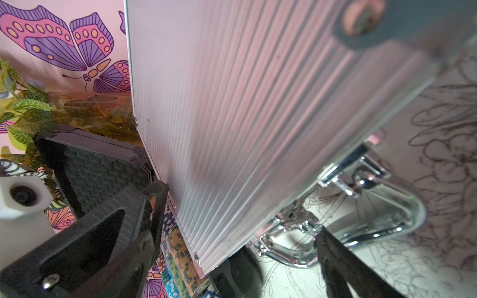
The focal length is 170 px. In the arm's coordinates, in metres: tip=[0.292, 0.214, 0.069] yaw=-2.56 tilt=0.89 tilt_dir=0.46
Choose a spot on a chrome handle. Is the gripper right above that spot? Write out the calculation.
Chrome handle: pixel (387, 224)
Going straight down, the gripper lands at: (235, 241)
Error right in the picture ≈ 0.052 m
Error up in the picture ≈ 0.019 m
Picture right, in the arm's axes = (cos(yaw), sin(yaw)) = (cos(-2.56), sin(-2.56)) = (-0.836, -0.549)
Picture up, in the arm's axes = (-sin(yaw), cos(yaw)) = (0.549, -0.836)
Move = error right * picture right + error up * picture up = 0.052 * (-0.836, -0.549) + 0.019 * (0.549, -0.836) = (-0.033, -0.044) m
Target = tip + move = (0.292, 0.214) + (-0.033, -0.044) = (0.259, 0.170) m
Distance to move = sqrt((-0.033)^2 + (-0.044)^2) = 0.055 m
Lined up (within 0.02 m)? 0.055 >= 0.02, so no
